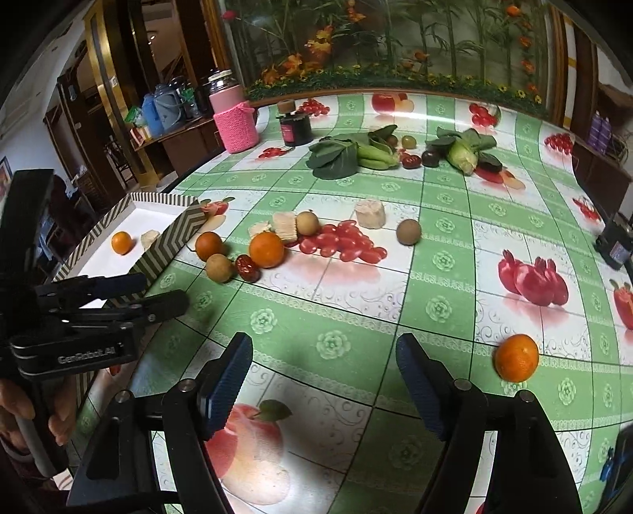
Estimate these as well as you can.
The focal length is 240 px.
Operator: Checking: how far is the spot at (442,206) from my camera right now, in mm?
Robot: Maybe 238 mm.
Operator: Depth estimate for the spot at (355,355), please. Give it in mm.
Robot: It's 153 mm away.
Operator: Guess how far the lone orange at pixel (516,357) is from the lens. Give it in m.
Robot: It's 0.107 m away.
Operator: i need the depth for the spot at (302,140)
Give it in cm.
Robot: About 40.4 cm.
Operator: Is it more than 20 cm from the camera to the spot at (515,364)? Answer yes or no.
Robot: no
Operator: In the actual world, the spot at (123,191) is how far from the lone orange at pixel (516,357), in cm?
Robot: My estimate is 426.1 cm.
